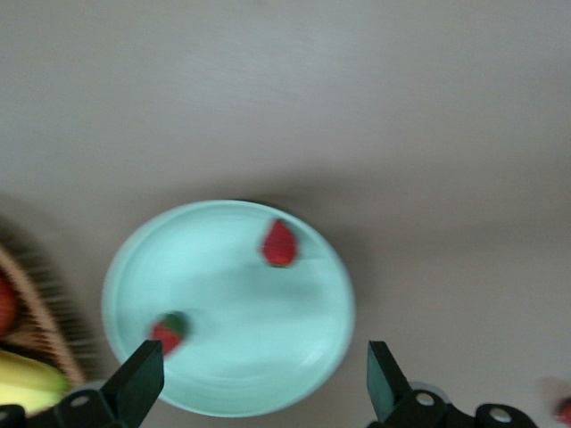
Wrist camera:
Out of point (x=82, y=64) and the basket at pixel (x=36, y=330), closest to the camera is point (x=82, y=64).
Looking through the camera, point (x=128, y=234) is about 28.5 cm away.
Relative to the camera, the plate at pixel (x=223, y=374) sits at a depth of 31.6 cm.
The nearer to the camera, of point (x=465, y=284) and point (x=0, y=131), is point (x=0, y=131).
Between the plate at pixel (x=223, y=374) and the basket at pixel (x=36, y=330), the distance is 16.4 cm.
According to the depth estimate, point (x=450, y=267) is 30.4 cm from the camera.
